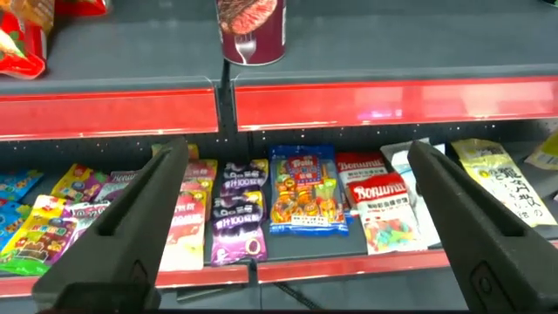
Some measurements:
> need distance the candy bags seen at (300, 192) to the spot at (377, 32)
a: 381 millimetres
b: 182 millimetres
a
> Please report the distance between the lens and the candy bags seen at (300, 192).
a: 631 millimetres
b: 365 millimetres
a
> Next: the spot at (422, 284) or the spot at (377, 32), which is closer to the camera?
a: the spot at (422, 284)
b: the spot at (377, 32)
b
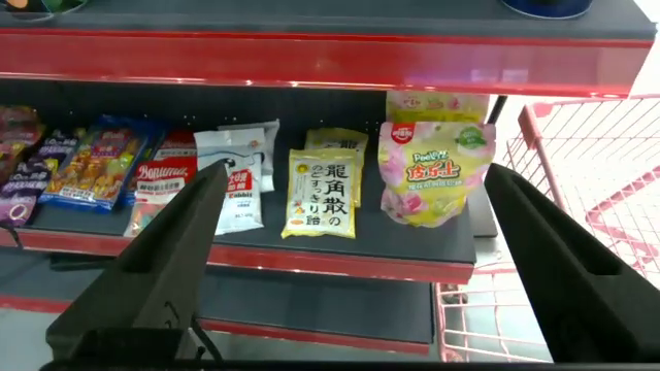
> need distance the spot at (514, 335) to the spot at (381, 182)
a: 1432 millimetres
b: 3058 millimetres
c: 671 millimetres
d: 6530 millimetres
c
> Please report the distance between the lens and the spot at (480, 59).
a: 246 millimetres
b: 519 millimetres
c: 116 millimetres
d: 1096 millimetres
a
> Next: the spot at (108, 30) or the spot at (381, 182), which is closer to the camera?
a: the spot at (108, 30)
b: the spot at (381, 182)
a
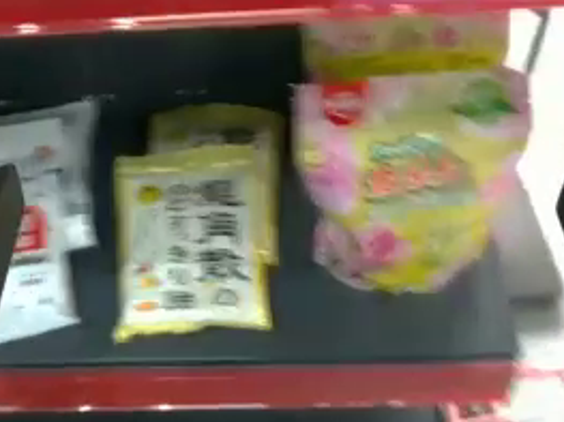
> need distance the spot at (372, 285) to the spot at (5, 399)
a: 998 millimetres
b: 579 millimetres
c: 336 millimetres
c
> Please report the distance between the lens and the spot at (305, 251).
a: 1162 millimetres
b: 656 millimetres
b
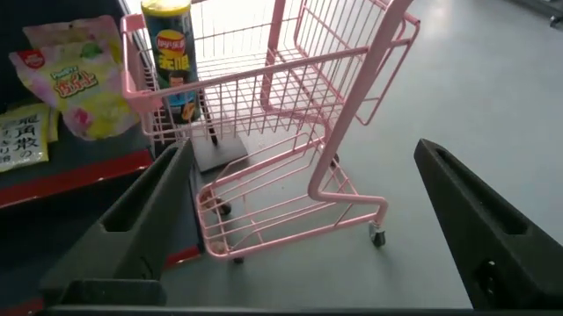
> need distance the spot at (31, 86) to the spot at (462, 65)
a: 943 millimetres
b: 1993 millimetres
b
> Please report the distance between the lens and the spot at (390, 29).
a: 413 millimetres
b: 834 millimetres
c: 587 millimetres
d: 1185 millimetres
a
